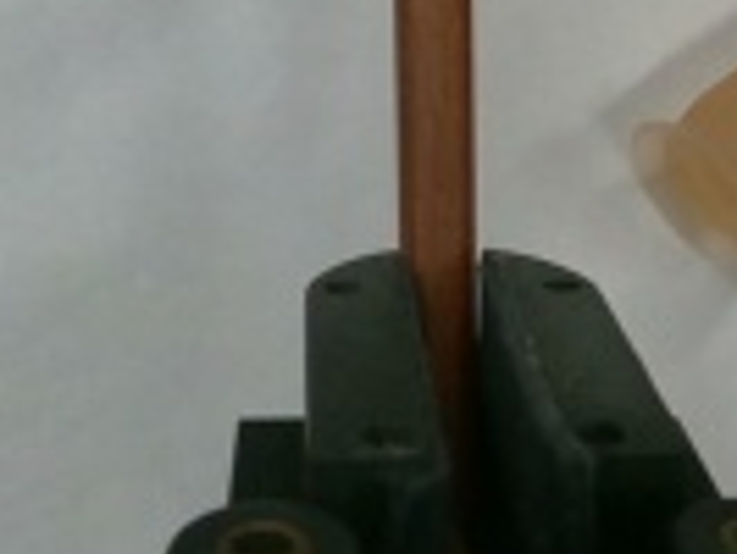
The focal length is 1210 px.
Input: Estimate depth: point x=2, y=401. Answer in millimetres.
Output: 141 mm
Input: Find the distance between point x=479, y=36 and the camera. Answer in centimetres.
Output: 14.9 cm
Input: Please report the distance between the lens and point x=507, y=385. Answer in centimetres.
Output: 8.7 cm
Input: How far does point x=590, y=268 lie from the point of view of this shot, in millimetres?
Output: 146 mm
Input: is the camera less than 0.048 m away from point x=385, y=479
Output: No
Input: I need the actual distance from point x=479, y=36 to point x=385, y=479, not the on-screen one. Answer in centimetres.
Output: 8.7 cm
